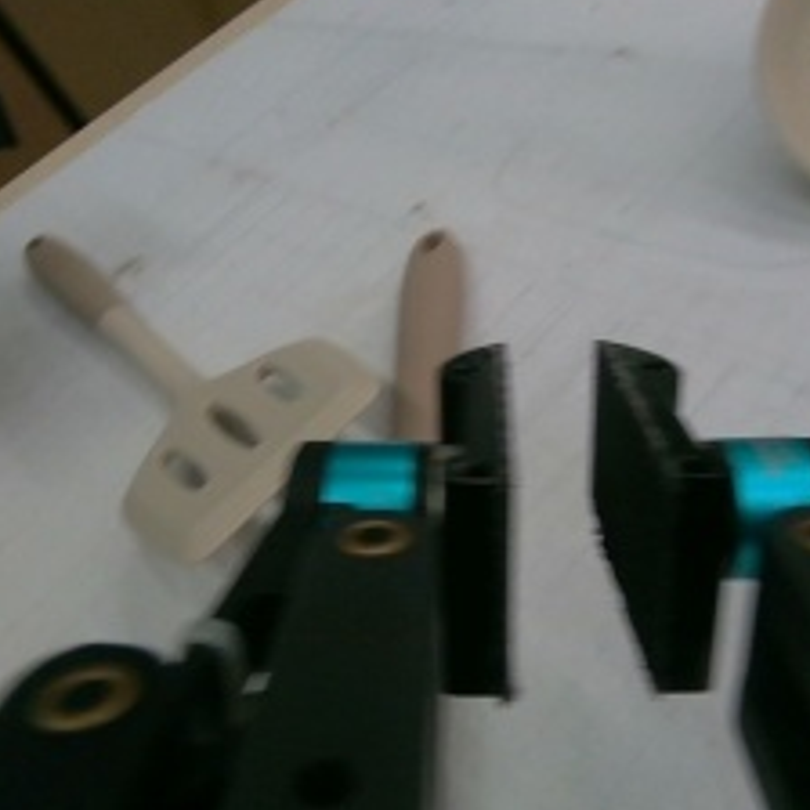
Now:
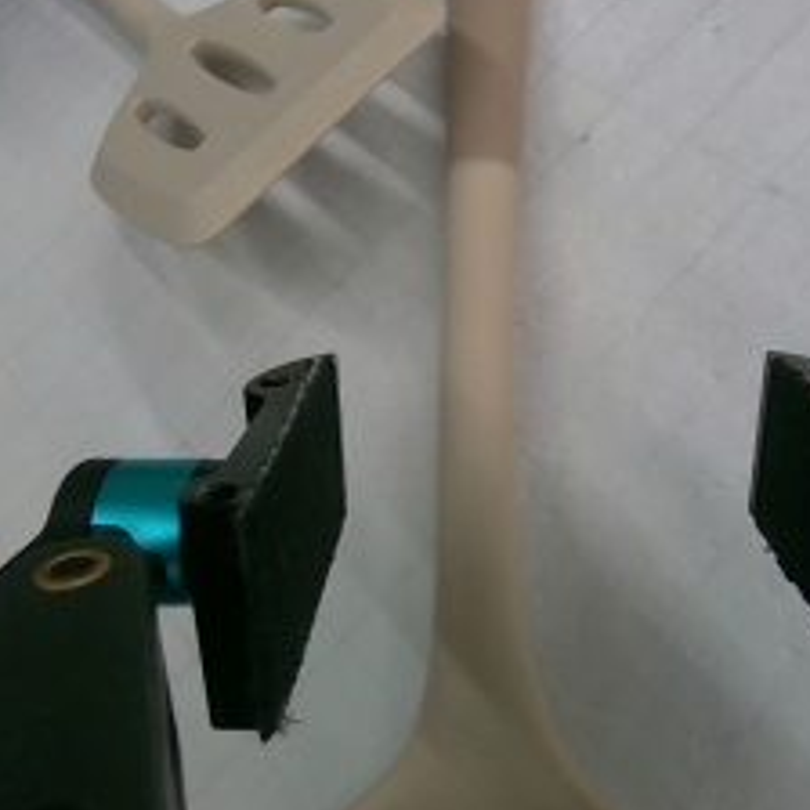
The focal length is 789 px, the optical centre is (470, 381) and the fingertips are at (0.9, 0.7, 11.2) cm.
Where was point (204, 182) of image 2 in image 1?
[205, 513]
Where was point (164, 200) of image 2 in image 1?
[176, 526]
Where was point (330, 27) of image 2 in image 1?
[302, 396]
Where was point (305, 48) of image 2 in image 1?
[283, 413]
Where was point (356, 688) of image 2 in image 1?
out of view
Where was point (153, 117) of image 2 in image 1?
[172, 461]
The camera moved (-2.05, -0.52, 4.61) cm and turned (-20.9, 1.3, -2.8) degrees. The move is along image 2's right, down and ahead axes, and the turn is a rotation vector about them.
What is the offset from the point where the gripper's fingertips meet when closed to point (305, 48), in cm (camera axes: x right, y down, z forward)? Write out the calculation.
In image 1: (283, 413)
Lens distortion: small
With the camera's turn undone = (283, 413) rotated by (20.9, -1.3, 2.8) degrees = (259, 105)
Parallax in y = 105 - 48 = 57 px
Pixels from centre = 105 - 381 = -276 px
Depth = (focal length * move down - pixels from centre * move ahead) / parallax = (789 * (-0.52) - (-276) * 4.61) / 57 = (-410.28 - (-1272.36)) / 57 = 862.08 / 57 = 15.1 cm
Right of the camera = (x - centre x) * depth / focal length = (305 - 470) * 15.1 / 789 = -3.2 cm
Down from the camera = (y - centre y) * depth / focal length = (48 - 381) * 15.1 / 789 = -6.4 cm
Offset = (right, down, depth) - fingertips = (-3.2, -6.4, 15.1) - (0.9, 0.7, 11.2) = (-4.1, -7.1, 3.9) cm
Between the fingers? no
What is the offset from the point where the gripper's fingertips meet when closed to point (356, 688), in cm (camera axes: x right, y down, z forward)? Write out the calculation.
In image 1: out of view, so can't triangulate
Depth ≈ 14.0 cm
Right of the camera = (x - centre x) * depth / focal length = (356 - 470) * 14.0 / 789 = -2.0 cm
Down from the camera = (y - centre y) * depth / focal length = (688 - 381) * 14.0 / 789 = 5.4 cm
Offset = (right, down, depth) - fingertips = (-2.0, 5.4, 14.0) - (0.9, 0.7, 11.2) = (-2.9, 4.7, 2.8) cm
Between the fingers? no
